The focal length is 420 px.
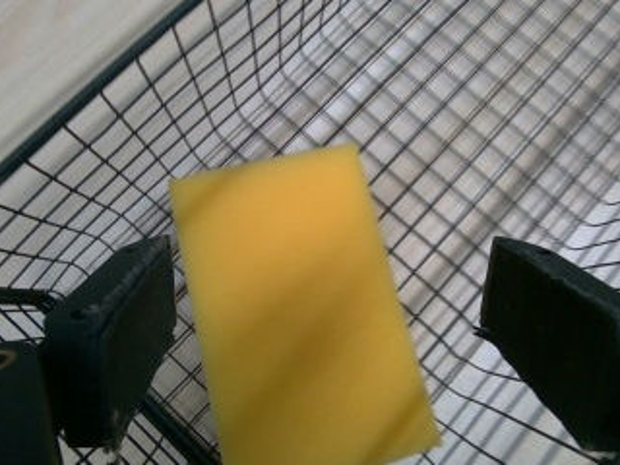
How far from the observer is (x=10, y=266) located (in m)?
0.162

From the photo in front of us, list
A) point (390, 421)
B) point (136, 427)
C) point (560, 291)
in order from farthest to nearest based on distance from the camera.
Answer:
point (136, 427), point (390, 421), point (560, 291)

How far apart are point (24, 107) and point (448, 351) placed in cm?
20.8

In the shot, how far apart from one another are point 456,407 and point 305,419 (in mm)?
73

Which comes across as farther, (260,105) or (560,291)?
(260,105)

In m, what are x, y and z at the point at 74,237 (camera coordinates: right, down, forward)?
(-0.097, 0.002, 0.167)

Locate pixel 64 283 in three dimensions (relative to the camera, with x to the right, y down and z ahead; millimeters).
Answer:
(-98, 21, 163)

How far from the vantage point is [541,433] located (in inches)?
6.67

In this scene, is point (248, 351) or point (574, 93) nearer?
point (248, 351)

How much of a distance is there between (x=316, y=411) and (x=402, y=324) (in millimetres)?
39

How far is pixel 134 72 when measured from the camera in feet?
0.594

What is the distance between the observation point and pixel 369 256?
14.1cm

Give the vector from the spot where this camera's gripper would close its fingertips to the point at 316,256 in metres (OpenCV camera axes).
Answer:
(-0.003, 0.002, 0.026)

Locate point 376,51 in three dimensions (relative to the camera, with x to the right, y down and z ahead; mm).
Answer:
(30, -82, 191)

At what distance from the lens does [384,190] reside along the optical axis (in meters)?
0.181

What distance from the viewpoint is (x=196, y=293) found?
5.29 inches

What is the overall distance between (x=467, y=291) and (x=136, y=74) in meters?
0.170

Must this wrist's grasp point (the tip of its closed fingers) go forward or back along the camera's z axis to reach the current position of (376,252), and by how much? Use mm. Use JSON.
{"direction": "forward", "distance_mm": 29}

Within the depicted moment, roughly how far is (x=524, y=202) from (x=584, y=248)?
1.26 inches

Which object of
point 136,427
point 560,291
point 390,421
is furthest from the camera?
point 136,427

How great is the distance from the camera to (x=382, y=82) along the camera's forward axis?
0.619 feet

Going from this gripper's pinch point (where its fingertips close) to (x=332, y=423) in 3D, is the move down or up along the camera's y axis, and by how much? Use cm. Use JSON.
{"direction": "down", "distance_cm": 5.2}

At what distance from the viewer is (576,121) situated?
193 millimetres

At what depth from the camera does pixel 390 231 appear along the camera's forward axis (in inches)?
7.02

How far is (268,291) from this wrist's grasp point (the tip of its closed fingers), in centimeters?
3.2

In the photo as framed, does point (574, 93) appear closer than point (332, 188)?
No

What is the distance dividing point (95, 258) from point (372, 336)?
114 mm
